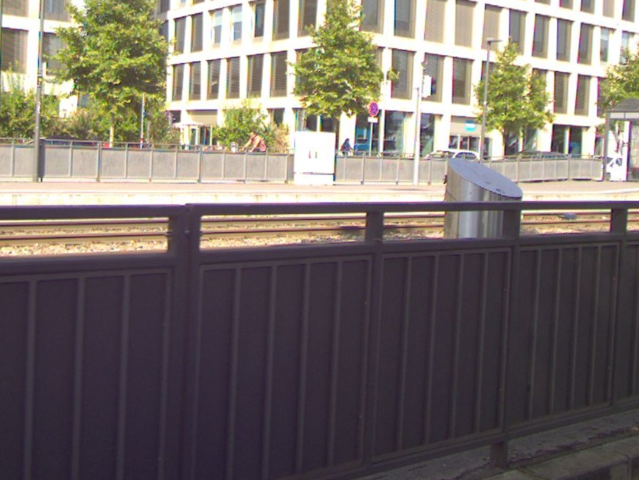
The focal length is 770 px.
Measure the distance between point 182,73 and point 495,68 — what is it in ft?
85.3

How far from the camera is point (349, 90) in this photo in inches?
1412

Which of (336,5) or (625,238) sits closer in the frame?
(625,238)

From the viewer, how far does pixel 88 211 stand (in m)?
13.1

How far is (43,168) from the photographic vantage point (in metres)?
16.8

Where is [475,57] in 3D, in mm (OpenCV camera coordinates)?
(10299, -11953, 53628)

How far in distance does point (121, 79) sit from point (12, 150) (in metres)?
12.7

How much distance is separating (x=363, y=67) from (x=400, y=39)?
13146 mm

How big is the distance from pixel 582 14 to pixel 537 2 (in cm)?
558

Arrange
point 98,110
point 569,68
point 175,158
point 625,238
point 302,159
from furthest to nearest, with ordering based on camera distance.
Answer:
1. point 569,68
2. point 98,110
3. point 302,159
4. point 175,158
5. point 625,238

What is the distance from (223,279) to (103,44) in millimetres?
24590

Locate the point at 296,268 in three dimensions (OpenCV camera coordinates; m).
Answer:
(-0.21, 0.22, 6.20)

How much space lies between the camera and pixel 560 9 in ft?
194

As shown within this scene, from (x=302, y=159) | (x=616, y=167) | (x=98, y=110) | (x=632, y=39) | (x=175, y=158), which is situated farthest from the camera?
(x=632, y=39)

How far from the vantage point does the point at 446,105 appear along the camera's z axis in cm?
5232

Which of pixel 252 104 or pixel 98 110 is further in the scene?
pixel 252 104

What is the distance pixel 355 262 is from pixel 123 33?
77.1 feet

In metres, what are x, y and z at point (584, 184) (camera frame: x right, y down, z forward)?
(7.29, -1.58, 23.16)

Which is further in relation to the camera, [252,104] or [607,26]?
[607,26]

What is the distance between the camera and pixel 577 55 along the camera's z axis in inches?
2408

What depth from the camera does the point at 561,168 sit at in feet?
97.6

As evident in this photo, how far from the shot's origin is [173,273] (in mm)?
5545

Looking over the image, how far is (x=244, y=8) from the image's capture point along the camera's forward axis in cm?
5408
